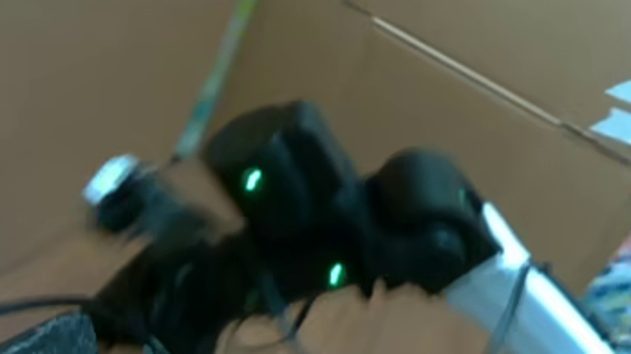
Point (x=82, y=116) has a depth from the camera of 32.3 inches.
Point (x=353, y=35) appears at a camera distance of 41.1 inches.
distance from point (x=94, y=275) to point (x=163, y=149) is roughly 11.7 inches
